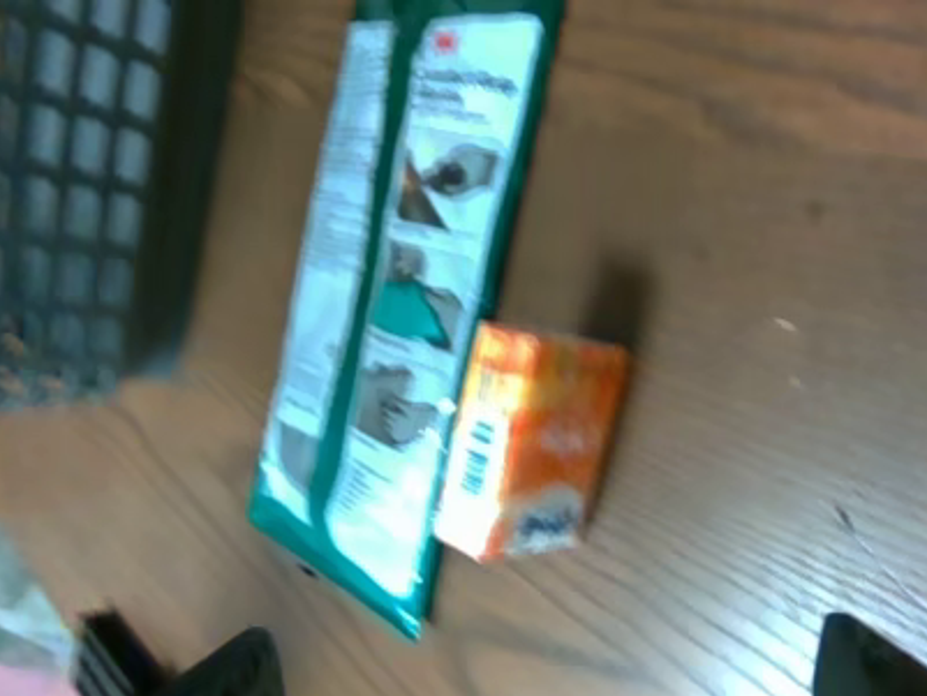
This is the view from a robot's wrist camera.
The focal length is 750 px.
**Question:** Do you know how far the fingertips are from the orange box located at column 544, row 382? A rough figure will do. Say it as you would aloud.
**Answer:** one hundred forty-seven millimetres

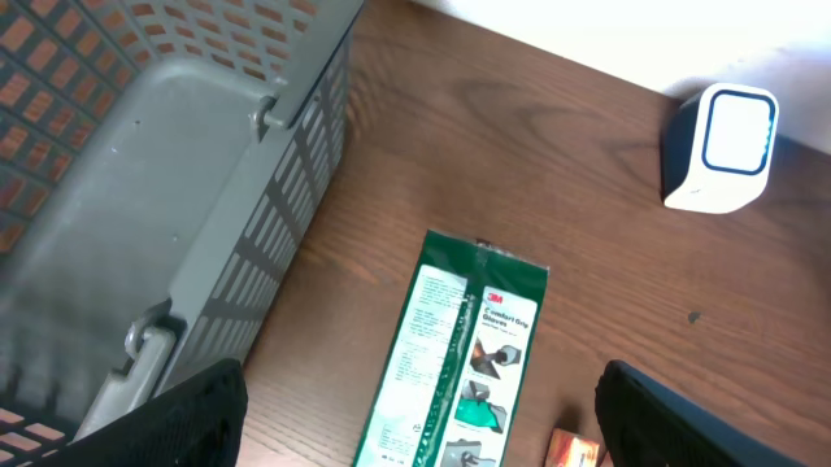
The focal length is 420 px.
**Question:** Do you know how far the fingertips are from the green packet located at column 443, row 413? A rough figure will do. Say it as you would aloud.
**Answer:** three hundred thirty-eight millimetres

